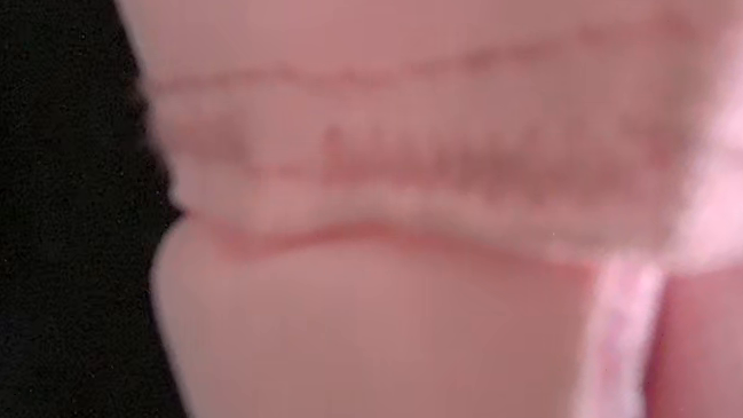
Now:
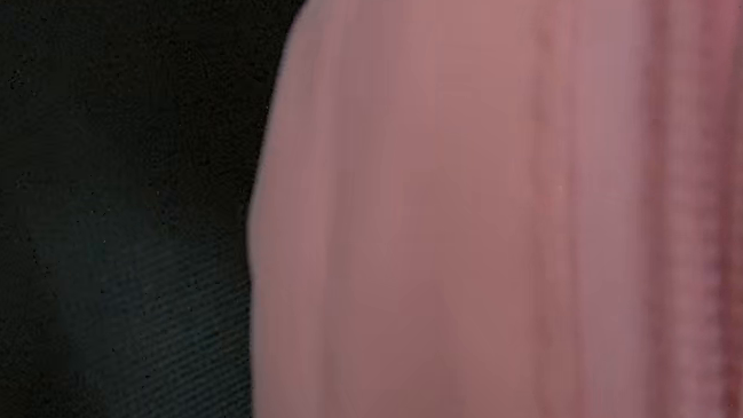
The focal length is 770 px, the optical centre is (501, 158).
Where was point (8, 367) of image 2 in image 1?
out of view
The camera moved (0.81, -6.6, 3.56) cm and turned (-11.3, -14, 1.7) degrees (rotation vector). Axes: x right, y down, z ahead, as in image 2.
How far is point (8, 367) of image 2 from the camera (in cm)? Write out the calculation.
In image 1: out of view, so can't triangulate
Estimated depth ≈ 10.3 cm
